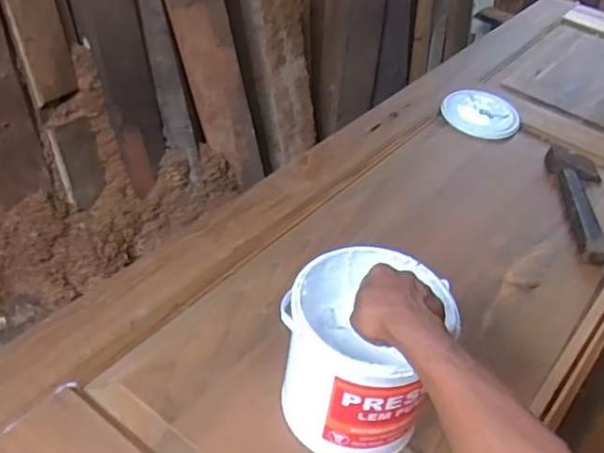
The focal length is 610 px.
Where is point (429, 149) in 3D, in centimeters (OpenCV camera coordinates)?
(25.8, -15.6, 121.9)

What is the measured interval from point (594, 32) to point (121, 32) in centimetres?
134.6

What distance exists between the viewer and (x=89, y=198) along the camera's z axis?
1.28 metres

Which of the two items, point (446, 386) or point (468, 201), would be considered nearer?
point (446, 386)

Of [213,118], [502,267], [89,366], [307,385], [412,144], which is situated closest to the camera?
[307,385]

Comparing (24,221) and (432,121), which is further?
(432,121)

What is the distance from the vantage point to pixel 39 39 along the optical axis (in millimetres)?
1102

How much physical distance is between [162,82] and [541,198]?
0.81 m

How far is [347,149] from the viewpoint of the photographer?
116.3cm

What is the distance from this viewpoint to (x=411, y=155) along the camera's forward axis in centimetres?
118.2

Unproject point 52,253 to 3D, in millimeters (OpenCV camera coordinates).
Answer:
(-492, 54, 1203)

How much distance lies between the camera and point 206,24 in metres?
1.24

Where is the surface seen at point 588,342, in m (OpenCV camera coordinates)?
(0.349, 0.141, 0.732)

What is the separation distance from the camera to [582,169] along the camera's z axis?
1.20 metres

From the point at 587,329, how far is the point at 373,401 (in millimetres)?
312

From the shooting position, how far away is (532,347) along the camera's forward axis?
34.21 inches

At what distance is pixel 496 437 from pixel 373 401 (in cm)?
23.1

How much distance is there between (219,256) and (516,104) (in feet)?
2.79

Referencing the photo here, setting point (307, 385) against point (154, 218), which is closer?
point (307, 385)

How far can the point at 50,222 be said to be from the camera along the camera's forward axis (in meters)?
1.20

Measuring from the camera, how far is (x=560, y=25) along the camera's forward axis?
1.75 metres

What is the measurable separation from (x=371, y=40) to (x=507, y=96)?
15.84 inches

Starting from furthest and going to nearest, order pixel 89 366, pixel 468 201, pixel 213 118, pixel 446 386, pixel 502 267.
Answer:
pixel 213 118 → pixel 468 201 → pixel 502 267 → pixel 89 366 → pixel 446 386
